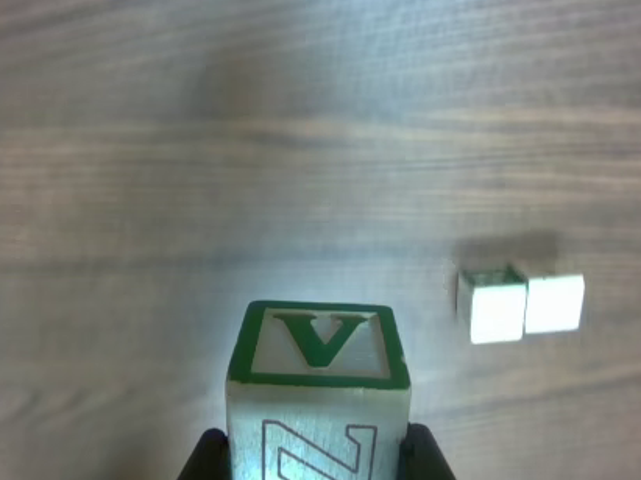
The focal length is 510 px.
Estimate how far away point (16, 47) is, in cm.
24.6
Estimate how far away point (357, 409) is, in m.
0.077
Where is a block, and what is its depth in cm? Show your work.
Location: (317, 379)
Edge pixels: (227, 410), (408, 417)
Span in the image = √((408 - 227)² + (417 - 410)²) = 181 px
True span ≈ 2.8 cm
Depth = focal length × true span / span in the image = 510 × 2.8 / 181 = 7.9 cm
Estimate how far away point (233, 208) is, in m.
0.281
